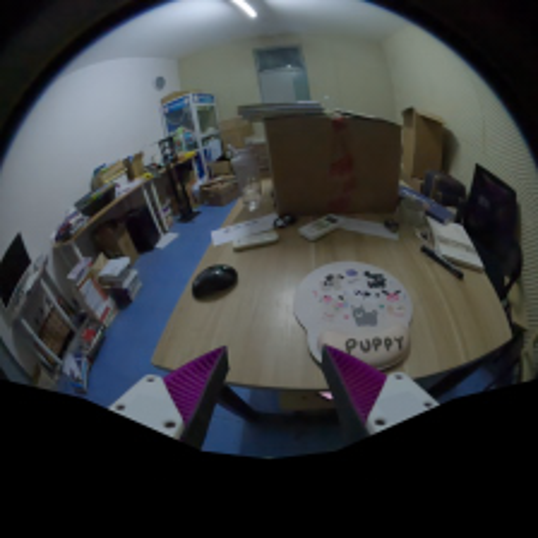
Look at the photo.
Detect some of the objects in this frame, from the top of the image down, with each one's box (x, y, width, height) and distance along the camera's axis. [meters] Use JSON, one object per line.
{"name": "stacked books", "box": [238, 101, 86, 21], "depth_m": 0.471}
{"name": "large cardboard box", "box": [264, 113, 137, 103], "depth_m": 0.529}
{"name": "large cardboard box", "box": [219, 118, 36, 33], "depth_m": 2.746}
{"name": "large cardboard box", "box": [199, 175, 41, 32], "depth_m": 2.648}
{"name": "clear plastic cup", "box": [243, 178, 19, 33], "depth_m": 0.685}
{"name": "white remote control", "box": [298, 214, 41, 26], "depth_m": 0.566}
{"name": "white paper sheet", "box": [211, 214, 65, 31], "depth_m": 0.618}
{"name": "white paper sheet", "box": [339, 216, 60, 24], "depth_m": 0.577}
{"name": "large cardboard box", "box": [94, 221, 45, 43], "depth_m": 1.698}
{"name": "white remote control", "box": [233, 231, 46, 19], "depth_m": 0.547}
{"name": "black pen", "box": [420, 245, 44, 34], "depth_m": 0.401}
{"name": "white puppy mouse pad", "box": [293, 262, 120, 108], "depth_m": 0.339}
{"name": "black computer mouse", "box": [192, 264, 46, 36], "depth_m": 0.421}

